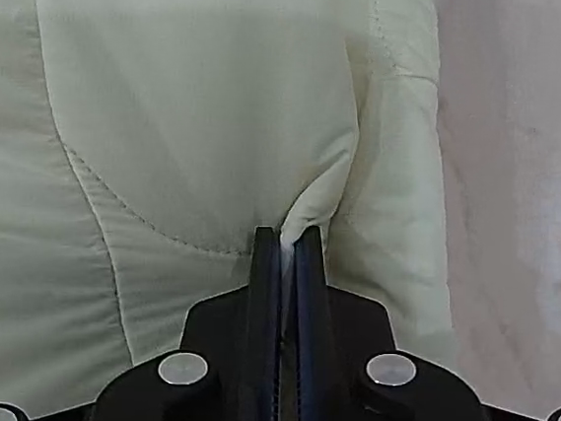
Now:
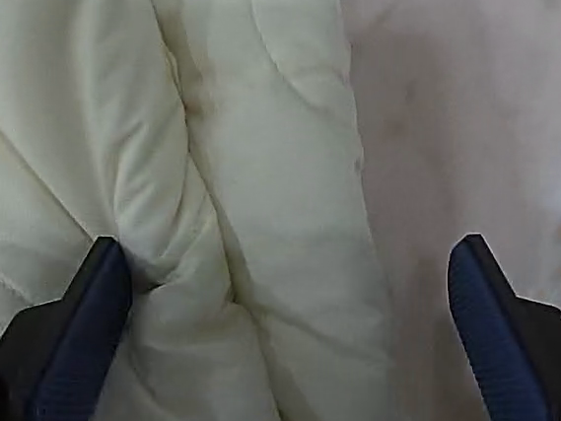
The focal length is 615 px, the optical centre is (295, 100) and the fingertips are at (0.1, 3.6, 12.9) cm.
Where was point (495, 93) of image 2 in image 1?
[519, 111]
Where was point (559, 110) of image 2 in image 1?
out of view
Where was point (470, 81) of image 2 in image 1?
[498, 97]
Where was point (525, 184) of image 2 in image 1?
[538, 198]
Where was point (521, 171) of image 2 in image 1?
[536, 185]
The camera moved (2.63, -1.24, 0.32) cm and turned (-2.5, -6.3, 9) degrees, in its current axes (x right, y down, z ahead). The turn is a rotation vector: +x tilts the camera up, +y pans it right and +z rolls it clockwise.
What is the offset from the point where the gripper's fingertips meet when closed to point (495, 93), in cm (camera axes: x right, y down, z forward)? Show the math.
Match in image 1: (519, 111)
Lens distortion: small
With the camera's turn undone = (519, 111) rotated by (2.5, 6.3, -9) degrees = (596, 42)
Shift in x = 596 - 495 = 101 px
Pixels from centre = 596 - 295 = 301 px
Depth = (focal length · move right - pixels from centre · move ahead) / shift = (615 · 2.63 - 301 · 0.32) / 101 = (1617.45 - 96.32) / 101 = 1521.13 / 101 = 15.1 cm
Right of the camera ≈ 5.1 cm
Down from the camera ≈ -0.2 cm
Offset = (right, down, depth) - fingertips = (5.1, -0.2, 15.1) - (0.1, 3.6, 12.9) = (5.0, -3.8, 2.2) cm
Between the fingers? no
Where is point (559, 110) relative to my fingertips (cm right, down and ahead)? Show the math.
Match in image 1: out of view, so can't triangulate
Depth ≈ 13.6 cm
Right of the camera ≈ 6.2 cm
Down from the camera ≈ 0.3 cm
Offset = (right, down, depth) - fingertips = (6.2, 0.3, 13.6) - (0.1, 3.6, 12.9) = (6.1, -3.3, 0.7) cm
Between the fingers? no
